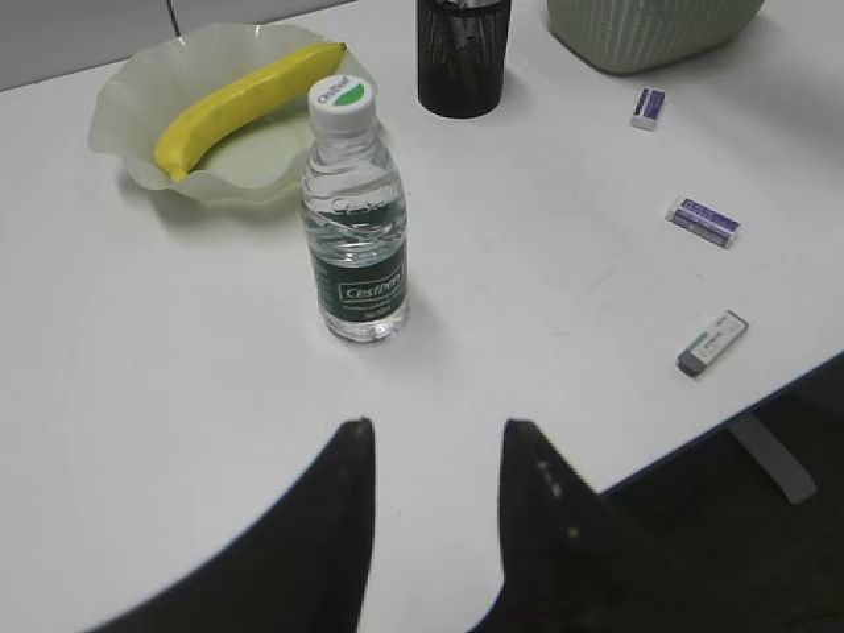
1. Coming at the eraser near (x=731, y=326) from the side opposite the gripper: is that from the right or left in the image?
right
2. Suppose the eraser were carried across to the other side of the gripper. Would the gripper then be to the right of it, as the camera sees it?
yes
